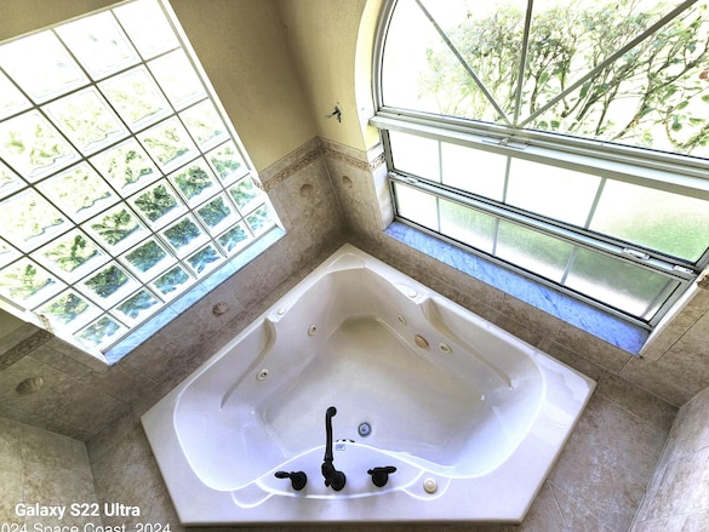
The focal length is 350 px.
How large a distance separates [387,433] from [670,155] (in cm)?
200

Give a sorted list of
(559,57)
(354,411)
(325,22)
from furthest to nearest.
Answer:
(354,411) → (325,22) → (559,57)

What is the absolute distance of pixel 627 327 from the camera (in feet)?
5.38

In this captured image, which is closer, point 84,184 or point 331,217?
point 84,184

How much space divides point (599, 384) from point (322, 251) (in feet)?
6.27

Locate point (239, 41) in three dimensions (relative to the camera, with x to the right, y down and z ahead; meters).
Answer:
(-0.55, -1.08, 1.68)

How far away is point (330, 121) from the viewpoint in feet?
6.67

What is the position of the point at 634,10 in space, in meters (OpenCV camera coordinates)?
(0.83, -0.76, 1.00)

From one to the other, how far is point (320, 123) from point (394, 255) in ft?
3.29

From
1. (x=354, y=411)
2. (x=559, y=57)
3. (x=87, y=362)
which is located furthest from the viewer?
(x=354, y=411)

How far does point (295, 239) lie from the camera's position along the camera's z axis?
8.14 feet

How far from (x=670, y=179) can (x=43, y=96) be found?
2314mm

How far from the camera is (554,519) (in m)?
1.40

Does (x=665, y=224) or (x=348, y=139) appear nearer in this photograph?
(x=665, y=224)

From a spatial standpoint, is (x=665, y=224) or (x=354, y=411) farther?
(x=354, y=411)

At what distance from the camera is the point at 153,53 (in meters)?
1.58

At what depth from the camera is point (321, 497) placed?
1.62 m

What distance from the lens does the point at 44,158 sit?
1.51 metres

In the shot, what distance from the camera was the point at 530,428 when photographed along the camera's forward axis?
1597 mm

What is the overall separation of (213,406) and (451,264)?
1729 millimetres

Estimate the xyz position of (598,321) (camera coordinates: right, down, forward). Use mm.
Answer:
(1217, 278, 1689)

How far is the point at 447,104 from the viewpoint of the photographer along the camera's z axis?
1.61 meters

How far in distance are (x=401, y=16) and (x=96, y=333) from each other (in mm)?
2233
